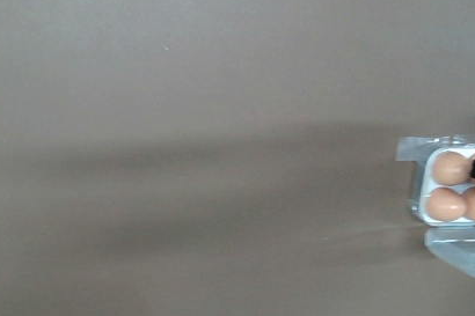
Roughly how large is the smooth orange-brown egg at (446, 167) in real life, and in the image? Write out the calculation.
Physical span ≈ 4.4 cm
Edge pixels: (431, 167), (470, 167)
Span in pixels = 470 − 431 = 39 px
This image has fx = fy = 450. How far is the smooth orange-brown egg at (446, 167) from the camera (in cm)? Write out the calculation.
Distance from the camera = focal length × physical span / span in pixels = 450 × 4.4 / 39 = 50.8 cm
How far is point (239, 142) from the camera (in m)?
0.53
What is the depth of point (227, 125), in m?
0.53
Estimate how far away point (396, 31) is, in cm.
51.9
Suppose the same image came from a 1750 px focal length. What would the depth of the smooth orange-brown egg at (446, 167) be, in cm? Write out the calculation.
Distance from the camera = focal length × physical span / span in pixels = 1750 × 4.4 / 39 = 197.4 cm
